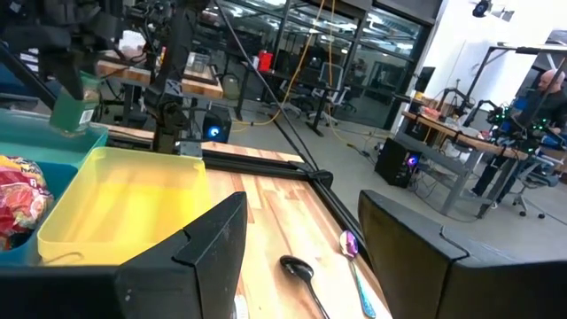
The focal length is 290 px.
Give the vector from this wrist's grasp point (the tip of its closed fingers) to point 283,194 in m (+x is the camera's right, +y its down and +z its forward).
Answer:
(-0.009, 0.065, 0.559)

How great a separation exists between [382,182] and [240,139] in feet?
5.81

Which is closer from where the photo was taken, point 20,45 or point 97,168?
point 20,45

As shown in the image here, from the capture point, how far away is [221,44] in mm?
4196

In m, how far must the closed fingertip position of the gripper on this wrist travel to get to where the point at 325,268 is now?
0.40

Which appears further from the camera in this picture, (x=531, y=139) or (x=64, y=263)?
(x=531, y=139)

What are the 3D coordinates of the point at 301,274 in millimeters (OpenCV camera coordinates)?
(28, 170, 422)

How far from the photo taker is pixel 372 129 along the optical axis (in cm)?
538.9

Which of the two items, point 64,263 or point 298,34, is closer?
point 64,263

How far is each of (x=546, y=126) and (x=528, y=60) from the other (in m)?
1.44

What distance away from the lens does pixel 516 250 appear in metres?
2.75

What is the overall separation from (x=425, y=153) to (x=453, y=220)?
80.4 centimetres

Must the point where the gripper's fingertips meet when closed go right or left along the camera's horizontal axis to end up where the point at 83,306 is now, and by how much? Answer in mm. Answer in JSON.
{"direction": "left", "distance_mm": 36}

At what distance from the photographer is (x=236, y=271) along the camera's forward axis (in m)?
0.09

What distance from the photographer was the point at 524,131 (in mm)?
2850

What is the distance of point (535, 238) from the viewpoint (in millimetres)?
3118

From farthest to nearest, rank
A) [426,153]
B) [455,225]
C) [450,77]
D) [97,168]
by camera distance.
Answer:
[450,77]
[426,153]
[455,225]
[97,168]

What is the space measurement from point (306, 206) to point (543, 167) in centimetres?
435.7

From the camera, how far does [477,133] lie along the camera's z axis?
3.19m

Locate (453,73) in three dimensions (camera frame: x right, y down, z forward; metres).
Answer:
(2.713, -1.349, 4.549)

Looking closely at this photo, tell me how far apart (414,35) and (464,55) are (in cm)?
94.5

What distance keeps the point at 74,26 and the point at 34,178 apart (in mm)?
236

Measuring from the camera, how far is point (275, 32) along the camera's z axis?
4.33 meters

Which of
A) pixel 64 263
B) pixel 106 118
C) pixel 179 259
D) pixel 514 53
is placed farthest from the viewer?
pixel 514 53

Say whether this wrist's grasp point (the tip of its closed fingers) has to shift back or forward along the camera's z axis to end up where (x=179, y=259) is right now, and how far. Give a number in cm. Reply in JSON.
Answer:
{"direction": "back", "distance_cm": 4.9}

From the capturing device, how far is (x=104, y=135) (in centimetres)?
55.6

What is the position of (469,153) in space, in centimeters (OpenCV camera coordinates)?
(200.4, -4.7, 306.0)
